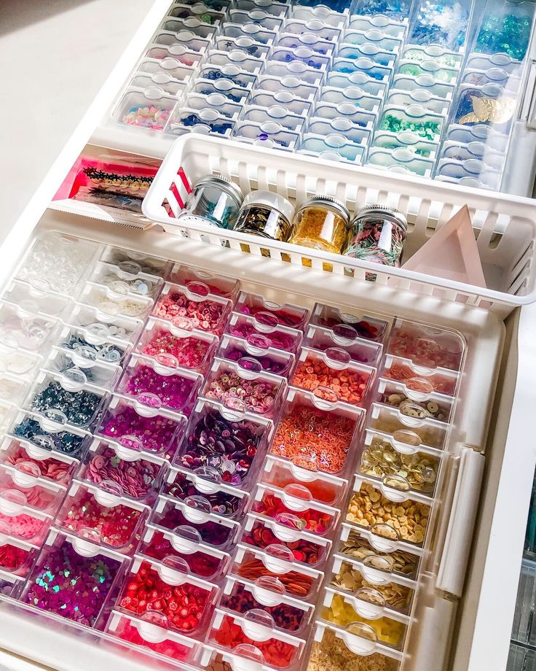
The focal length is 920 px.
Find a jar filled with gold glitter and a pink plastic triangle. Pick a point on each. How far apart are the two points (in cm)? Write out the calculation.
Jar filled with gold glitter: at (321, 225), depth ~ 64.0 cm
Pink plastic triangle: at (451, 253), depth ~ 63.1 cm
Offset across the image ~ 9.1 cm
Depth offset = 64.0 - 63.1 = 0.9 cm
Distance = sqrt(offset across the image**2 + depth offset**2) = sqrt(9.1**2 + 0.9**2) = 9.1 cm
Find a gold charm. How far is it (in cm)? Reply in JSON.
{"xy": [490, 110], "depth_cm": 70.1}
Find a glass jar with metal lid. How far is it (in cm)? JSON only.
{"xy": [213, 202], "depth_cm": 66.0}
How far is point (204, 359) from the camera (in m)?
0.649
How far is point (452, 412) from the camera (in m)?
0.609
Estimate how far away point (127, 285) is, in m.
0.676
